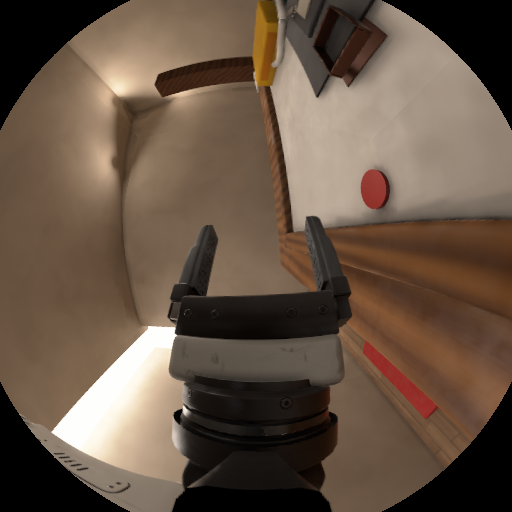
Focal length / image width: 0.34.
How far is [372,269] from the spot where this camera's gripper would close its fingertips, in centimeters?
11.9

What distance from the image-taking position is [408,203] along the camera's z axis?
104 mm

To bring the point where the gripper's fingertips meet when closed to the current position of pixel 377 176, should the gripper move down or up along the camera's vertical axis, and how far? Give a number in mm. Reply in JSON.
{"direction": "up", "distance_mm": 60}

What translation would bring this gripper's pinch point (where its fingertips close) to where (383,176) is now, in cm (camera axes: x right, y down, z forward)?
(12.3, -5.7, -0.4)

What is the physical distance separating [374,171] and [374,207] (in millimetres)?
39

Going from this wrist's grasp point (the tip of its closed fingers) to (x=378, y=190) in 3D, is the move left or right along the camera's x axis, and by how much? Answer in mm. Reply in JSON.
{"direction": "right", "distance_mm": 123}

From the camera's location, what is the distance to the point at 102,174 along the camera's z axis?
1044 mm

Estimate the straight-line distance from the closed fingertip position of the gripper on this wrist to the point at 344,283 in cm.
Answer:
7.5

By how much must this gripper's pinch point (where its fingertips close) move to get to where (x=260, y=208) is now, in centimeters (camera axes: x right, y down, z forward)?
(3.8, -40.7, 138.1)

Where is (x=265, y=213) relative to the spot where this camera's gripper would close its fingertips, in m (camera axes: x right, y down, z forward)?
(0.083, -0.362, 1.388)

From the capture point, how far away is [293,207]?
1.597 ft

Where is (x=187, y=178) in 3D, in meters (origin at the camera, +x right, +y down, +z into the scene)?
(-0.657, -0.743, 1.444)

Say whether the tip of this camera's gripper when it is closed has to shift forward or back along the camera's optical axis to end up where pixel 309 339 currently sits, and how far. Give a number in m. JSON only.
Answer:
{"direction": "back", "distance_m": 0.073}

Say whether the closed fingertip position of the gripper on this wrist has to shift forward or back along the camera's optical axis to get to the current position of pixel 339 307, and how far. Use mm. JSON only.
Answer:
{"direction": "back", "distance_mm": 56}

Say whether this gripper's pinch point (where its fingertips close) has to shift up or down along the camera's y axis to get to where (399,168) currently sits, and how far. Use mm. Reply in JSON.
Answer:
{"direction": "up", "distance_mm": 59}

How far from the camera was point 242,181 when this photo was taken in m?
1.476

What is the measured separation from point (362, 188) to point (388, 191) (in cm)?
4.0

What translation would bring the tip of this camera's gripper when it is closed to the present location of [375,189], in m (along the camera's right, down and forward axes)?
(0.123, -0.048, 0.012)

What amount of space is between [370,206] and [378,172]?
40 mm

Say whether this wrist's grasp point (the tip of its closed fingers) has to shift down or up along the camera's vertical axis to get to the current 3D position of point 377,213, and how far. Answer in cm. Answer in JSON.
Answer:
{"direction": "up", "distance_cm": 2.5}
